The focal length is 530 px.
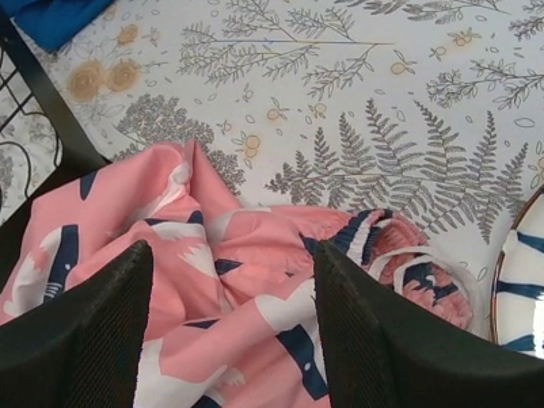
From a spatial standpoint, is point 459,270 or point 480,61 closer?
point 459,270

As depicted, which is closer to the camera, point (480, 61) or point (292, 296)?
point (292, 296)

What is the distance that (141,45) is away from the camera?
0.434 meters

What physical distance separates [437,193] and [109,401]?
258mm

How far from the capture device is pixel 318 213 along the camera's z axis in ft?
1.037

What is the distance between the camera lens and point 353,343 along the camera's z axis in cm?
9.9

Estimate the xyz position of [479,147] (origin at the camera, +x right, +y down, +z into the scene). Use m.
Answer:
(0.120, -0.033, 0.316)

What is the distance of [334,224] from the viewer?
1.014 feet

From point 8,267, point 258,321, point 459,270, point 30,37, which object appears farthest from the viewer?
point 30,37

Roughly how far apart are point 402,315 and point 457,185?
0.787 feet

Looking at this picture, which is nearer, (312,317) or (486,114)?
(312,317)

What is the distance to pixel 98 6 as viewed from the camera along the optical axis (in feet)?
1.484

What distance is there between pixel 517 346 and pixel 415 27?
20.1 centimetres

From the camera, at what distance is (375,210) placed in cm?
29.8

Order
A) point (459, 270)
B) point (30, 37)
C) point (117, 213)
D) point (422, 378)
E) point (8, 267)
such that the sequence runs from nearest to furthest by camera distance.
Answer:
point (422, 378)
point (459, 270)
point (117, 213)
point (8, 267)
point (30, 37)

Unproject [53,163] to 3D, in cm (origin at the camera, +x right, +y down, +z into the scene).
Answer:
(-17.1, -3.2, 40.6)

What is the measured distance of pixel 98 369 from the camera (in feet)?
0.299

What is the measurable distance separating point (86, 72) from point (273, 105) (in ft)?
0.610

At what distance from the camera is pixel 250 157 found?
371 millimetres

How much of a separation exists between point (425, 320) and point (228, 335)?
16.8 cm

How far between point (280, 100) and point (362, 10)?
84mm

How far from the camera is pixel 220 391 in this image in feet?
0.851

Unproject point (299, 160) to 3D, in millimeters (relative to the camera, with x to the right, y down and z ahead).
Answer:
(18, -29, 357)
